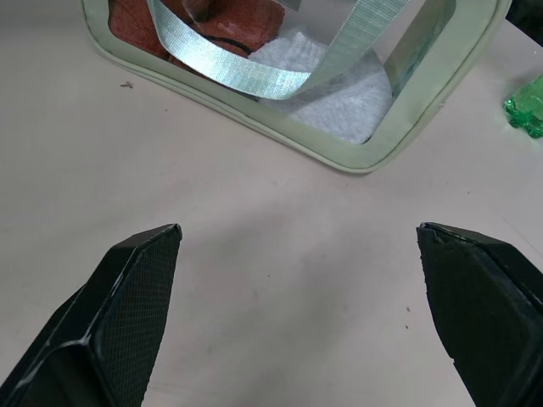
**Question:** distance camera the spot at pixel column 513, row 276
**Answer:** About 6.4 centimetres

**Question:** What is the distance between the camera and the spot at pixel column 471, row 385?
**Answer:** About 7.1 centimetres

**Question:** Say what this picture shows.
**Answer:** A pale green-edged bag or case with a strap and reddish-brown and grey fabric items inside sits on a light surface, with a shiny green object at the right and two black gripper fingers in the foreground.

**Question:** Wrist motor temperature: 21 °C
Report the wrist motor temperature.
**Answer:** 21 °C

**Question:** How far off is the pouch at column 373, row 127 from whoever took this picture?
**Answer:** About 23.4 centimetres

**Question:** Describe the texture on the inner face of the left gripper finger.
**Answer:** A fine, grid-like texture

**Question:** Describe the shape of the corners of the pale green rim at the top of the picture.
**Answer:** The corners of the pale green rim are rounded.

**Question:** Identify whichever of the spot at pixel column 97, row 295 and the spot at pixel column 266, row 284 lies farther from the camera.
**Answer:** The spot at pixel column 266, row 284

